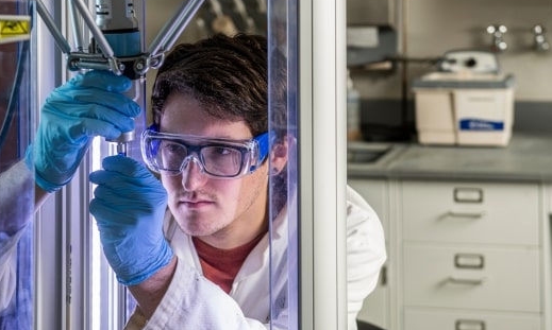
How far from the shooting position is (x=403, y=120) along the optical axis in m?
3.63

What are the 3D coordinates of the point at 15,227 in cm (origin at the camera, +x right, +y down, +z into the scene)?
(-21, 5, 84)

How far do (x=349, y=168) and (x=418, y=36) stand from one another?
812 mm

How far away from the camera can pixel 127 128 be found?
0.98 meters

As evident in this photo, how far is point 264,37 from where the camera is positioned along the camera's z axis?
0.94 m

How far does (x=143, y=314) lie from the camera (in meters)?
1.05

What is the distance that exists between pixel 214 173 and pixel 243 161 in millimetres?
30

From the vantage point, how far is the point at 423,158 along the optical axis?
10.4 ft

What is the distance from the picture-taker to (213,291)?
101 cm

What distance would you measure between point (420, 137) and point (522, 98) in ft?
1.41

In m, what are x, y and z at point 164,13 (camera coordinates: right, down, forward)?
(-0.11, -0.15, 1.00)

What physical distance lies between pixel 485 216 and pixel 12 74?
2354mm

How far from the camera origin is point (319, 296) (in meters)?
0.91

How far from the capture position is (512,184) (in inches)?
116

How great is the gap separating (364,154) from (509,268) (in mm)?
672

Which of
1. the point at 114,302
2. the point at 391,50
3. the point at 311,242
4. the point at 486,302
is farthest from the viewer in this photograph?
the point at 391,50

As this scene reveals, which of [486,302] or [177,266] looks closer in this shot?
[177,266]

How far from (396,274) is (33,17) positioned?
7.43ft

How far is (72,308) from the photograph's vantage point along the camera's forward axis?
110 centimetres

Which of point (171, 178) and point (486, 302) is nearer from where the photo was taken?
point (171, 178)

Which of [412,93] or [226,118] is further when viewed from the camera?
[412,93]

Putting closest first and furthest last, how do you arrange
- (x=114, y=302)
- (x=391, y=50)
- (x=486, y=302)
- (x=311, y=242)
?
1. (x=311, y=242)
2. (x=114, y=302)
3. (x=486, y=302)
4. (x=391, y=50)

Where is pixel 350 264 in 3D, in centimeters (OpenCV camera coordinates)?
(12, 17, 172)
